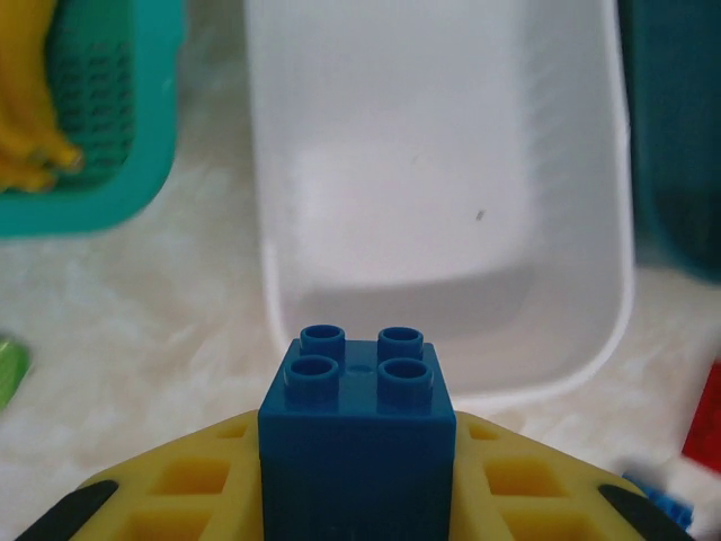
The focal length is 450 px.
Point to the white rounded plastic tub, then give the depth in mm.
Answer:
[439, 169], 255 mm

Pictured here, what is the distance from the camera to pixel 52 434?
0.241 m

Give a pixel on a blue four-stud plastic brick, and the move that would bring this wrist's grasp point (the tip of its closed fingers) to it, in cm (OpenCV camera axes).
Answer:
[358,423], offset (0.0, -1.2, -2.8)

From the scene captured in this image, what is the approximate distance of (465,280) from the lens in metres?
0.256

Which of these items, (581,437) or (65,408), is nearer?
(65,408)

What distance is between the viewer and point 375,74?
252mm

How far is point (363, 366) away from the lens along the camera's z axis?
0.278 feet

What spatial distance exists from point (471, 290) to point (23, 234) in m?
0.211

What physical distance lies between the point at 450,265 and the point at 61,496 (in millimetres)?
252

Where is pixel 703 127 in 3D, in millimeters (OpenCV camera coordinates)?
(214, -89, 268)

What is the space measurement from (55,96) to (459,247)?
23.5cm

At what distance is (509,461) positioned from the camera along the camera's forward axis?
69mm

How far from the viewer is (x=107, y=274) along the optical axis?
0.243 metres

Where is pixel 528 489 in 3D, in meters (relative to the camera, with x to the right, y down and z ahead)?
(0.026, 0.032, 0.064)

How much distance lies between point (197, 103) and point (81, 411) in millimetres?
182

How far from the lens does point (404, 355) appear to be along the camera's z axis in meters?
0.086

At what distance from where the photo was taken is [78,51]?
234 mm

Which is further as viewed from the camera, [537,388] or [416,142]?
[416,142]
